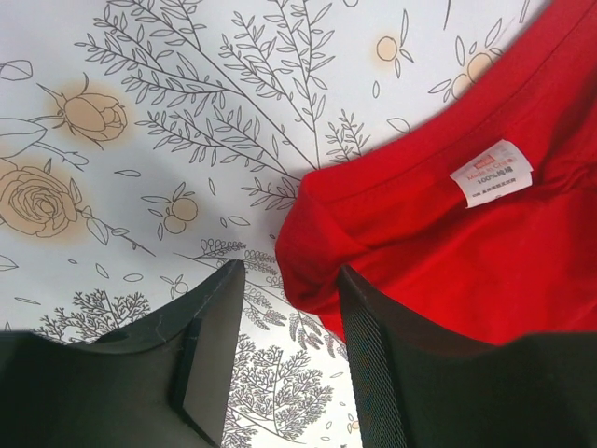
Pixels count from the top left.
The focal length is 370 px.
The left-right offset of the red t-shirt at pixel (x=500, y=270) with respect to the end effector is 0.103 metres right.
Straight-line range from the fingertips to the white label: 0.090 metres.
